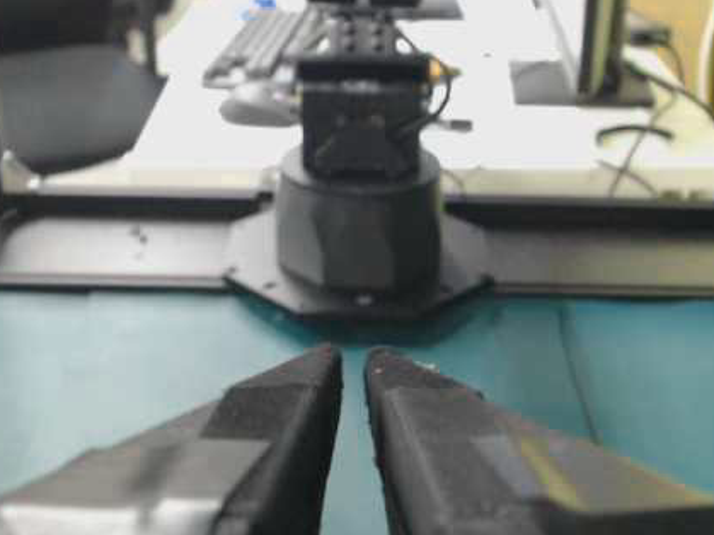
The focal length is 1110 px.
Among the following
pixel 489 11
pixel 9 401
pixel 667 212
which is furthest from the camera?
pixel 489 11

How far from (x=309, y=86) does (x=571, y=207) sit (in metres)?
0.28

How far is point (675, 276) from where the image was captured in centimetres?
72.9

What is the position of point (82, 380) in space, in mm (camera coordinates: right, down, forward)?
(-150, 62, 607)

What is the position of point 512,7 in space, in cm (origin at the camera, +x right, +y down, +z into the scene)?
(20.8, -34.8, 150.8)

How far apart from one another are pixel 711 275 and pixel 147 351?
0.37m

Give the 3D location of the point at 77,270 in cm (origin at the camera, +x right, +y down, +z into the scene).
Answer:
(-18.1, 0.2, 72.4)

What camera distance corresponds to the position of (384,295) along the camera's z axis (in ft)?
2.12

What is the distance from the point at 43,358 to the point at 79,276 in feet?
0.28

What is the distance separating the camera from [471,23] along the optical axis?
141.3 cm

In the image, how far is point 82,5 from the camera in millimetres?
1891

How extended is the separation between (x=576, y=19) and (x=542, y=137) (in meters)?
0.12

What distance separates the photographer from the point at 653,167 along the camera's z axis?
1019 mm

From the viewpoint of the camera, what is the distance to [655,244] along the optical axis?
2.537 feet

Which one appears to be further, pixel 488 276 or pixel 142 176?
pixel 142 176

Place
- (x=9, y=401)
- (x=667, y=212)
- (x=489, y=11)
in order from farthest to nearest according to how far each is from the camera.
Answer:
(x=489, y=11) > (x=667, y=212) > (x=9, y=401)

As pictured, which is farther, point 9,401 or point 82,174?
point 82,174

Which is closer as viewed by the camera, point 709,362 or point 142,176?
point 709,362

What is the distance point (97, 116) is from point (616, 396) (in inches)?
49.31

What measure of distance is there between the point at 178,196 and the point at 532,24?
77.5 cm

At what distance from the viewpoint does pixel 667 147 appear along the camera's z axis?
3.507 ft

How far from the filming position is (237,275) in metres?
0.68

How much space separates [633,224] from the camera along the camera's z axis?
0.79m
